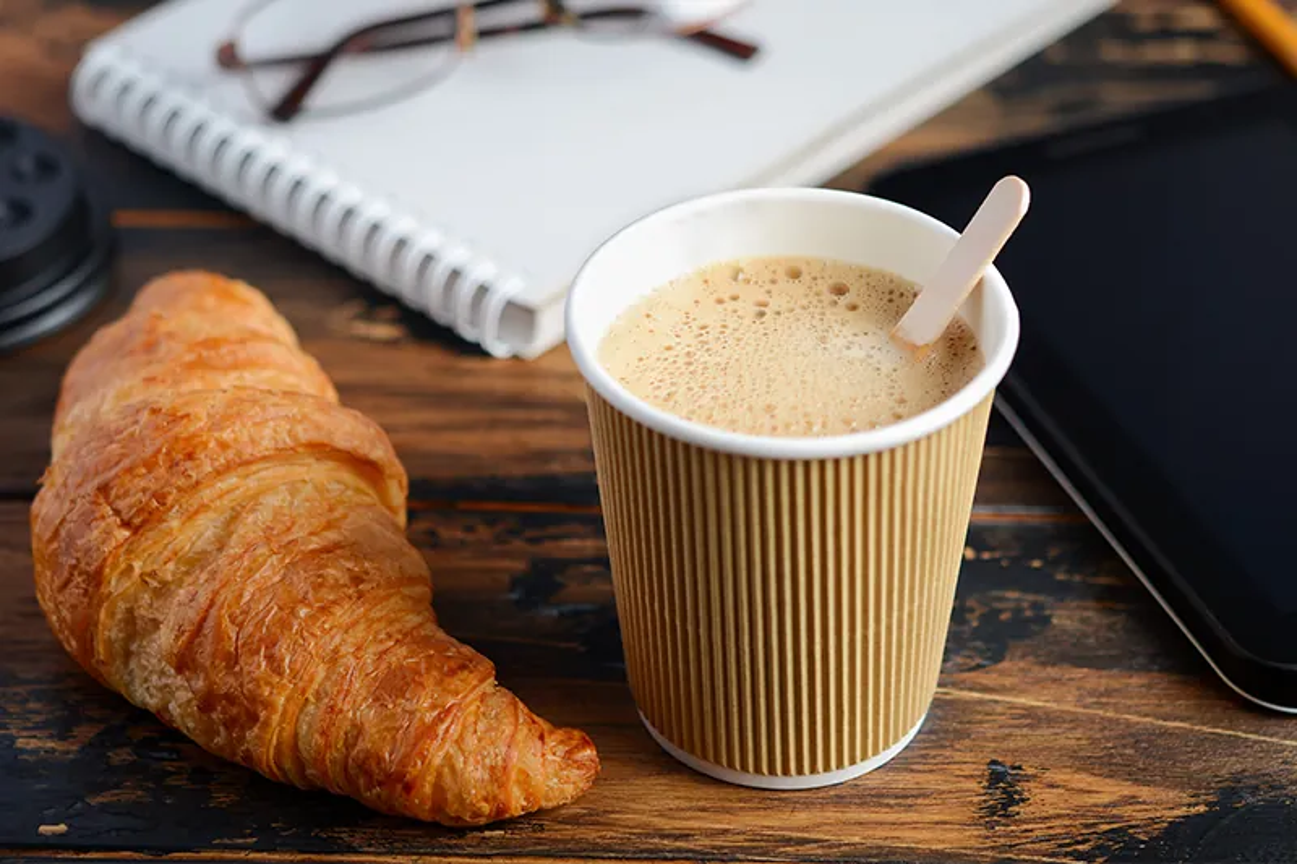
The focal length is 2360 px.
Prompt: Verify: the white cup rim has smaller depth from the camera than the metal spiral binding.
(A) No (B) Yes
Response: B

Prompt: Depth reading at the croissant?
(A) 1634 millimeters (B) 447 millimeters (C) 855 millimeters
Response: B

Prompt: How far does the paper coffee cup lie from the point of view of this shot?
(A) 412 millimeters (B) 145 millimeters (C) 244 millimeters
Response: A

Prompt: what is distance of the coffee with foam to the camera
(A) 295 millimeters (B) 436 millimeters
Response: B

